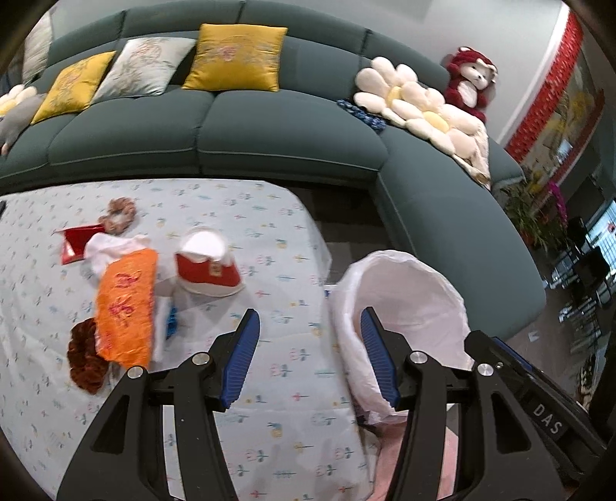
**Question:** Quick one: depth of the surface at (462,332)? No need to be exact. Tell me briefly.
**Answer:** 13 in.

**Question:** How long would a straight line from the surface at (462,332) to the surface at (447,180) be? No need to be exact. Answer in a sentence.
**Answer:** They're about 26 in apart.

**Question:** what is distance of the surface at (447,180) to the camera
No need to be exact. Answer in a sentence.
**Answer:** It's about 31 in away.

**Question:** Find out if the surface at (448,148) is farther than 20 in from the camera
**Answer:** Yes

